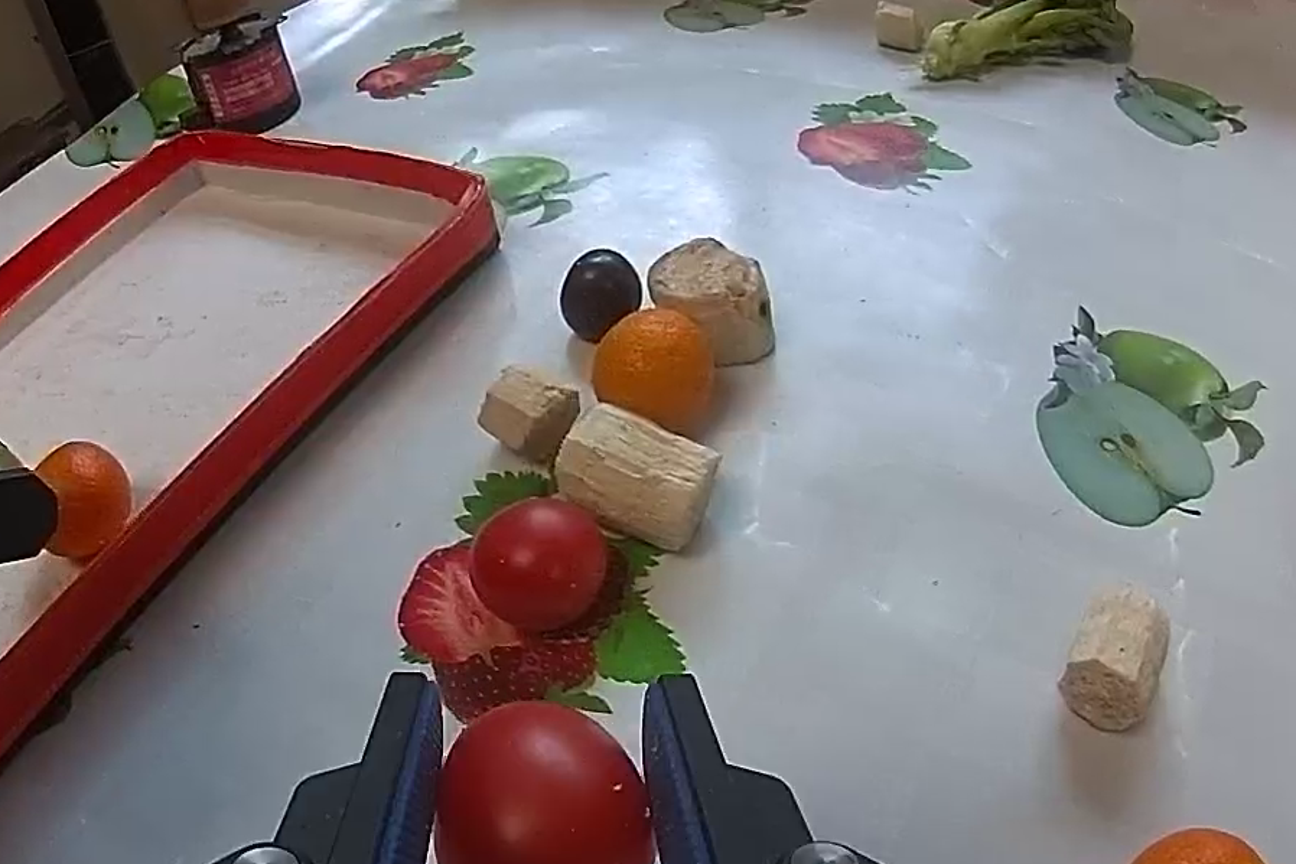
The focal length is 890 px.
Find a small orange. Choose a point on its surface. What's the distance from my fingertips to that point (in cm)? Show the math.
Where the fingertips would meet: at (543, 716), depth ~ 12.9 cm
Small orange: at (653, 367), depth ~ 23.7 cm
Ahead = object depth - fingertip depth = 23.7 - 12.9 = 10.8 cm
Right of the fingertips ~ 3.0 cm
Down from the fingertips ~ -6.5 cm
Straight-line distance = sqrt(ahead**2 + right**2 + down**2) = sqrt(10.8**2 + 3.0**2 + (-6.5)**2) = 13.0 cm
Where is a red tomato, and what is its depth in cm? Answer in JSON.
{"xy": [540, 828], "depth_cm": 10.5}
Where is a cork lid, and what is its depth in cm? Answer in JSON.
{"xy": [211, 2], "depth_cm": 40.4}
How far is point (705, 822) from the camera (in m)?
0.085
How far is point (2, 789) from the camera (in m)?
0.207
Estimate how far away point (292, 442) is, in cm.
27.8
